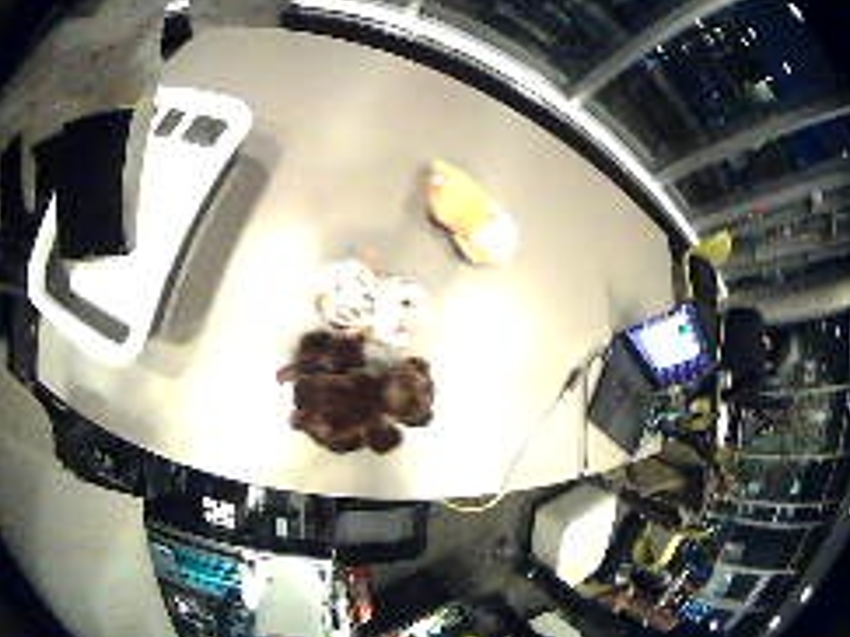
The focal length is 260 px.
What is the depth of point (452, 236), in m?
0.481
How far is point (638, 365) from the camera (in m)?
0.655
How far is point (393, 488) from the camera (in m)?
0.390
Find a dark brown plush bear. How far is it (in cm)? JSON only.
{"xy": [351, 404], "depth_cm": 30.4}
